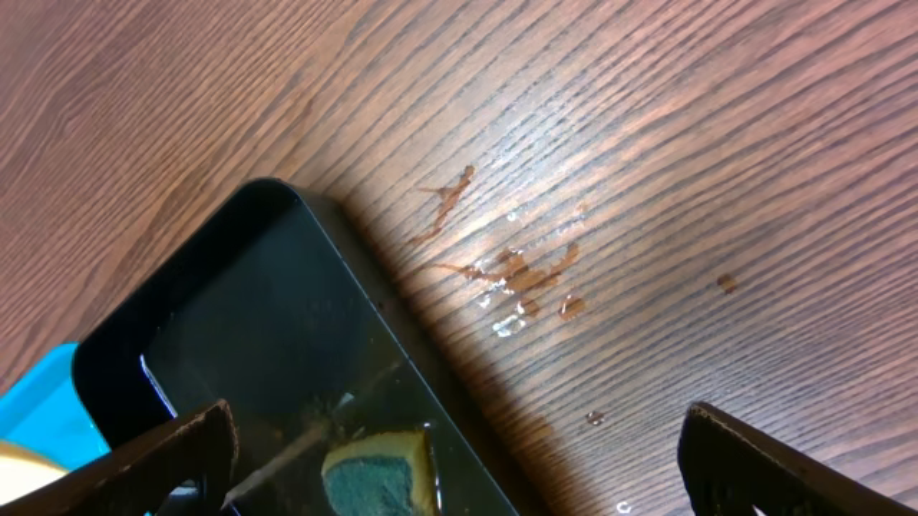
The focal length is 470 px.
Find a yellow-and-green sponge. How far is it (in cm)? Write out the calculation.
Pixel: (380, 467)
Edge pixels: (322, 473), (435, 473)
Size in pixels = 435 - 322 = 113 px
Physical size ~ 5.7 cm
Depth = focal length * physical size / size in pixels = 470 * 5.7 / 113 = 23.7 cm
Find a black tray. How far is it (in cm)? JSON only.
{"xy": [244, 328], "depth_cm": 26.6}
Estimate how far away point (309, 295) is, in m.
0.252
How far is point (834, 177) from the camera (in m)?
0.182
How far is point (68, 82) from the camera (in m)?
0.290
